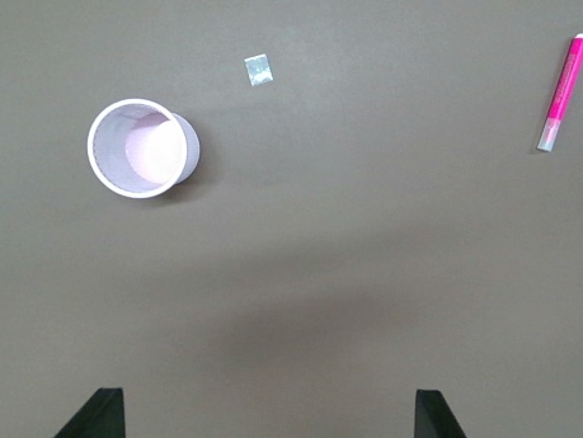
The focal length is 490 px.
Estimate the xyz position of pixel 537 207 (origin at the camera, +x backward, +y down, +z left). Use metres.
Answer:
(-0.560, -0.013, -0.285)

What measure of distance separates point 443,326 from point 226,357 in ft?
0.85

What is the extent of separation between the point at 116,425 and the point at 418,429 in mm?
89

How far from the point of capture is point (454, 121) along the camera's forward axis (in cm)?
54.5

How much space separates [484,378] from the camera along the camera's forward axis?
0.59 metres

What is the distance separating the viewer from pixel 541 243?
22.30 inches

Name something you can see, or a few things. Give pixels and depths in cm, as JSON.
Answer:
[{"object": "small pale scrap", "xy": [258, 71], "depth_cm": 53.3}]

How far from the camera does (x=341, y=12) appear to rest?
52.6 cm

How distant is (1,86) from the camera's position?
0.53 meters

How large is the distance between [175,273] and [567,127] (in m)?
0.47

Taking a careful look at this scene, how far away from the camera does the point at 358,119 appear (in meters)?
0.54

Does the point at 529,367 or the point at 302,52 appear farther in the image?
the point at 529,367

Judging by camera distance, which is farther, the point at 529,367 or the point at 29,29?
the point at 529,367

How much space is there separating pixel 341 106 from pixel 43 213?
351 mm

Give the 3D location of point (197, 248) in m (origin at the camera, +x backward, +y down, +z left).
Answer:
(-0.559, 0.033, 0.106)

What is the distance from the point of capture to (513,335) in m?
0.58

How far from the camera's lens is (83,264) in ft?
1.84

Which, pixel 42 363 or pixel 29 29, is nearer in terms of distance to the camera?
pixel 29 29
